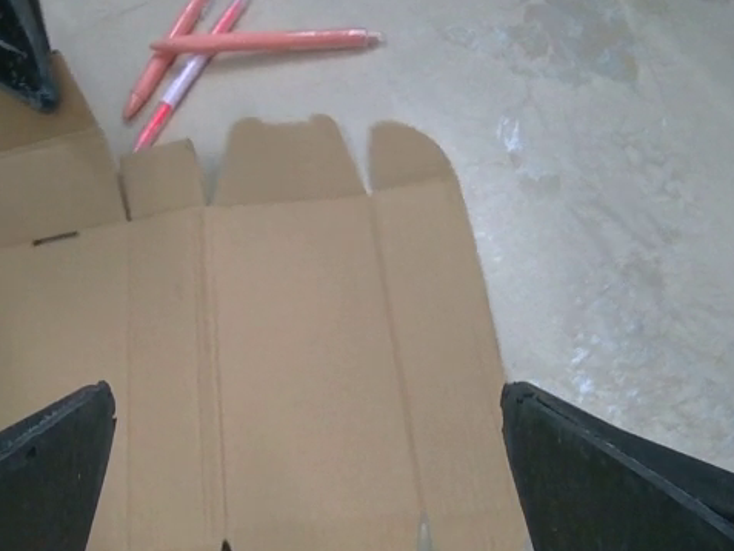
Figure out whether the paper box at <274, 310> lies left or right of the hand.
left
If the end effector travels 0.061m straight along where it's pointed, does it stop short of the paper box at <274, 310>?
yes
